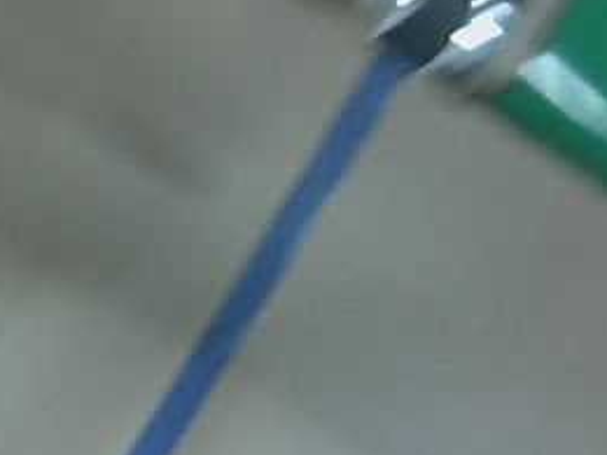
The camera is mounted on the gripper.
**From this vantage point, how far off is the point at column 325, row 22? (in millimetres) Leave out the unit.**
276

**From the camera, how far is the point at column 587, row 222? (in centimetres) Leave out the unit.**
30.5

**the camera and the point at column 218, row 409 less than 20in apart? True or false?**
true

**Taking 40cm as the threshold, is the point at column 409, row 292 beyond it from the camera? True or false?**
false

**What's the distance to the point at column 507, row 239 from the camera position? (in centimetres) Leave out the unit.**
29.9

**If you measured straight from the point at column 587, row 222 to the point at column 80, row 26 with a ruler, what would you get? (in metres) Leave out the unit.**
0.145

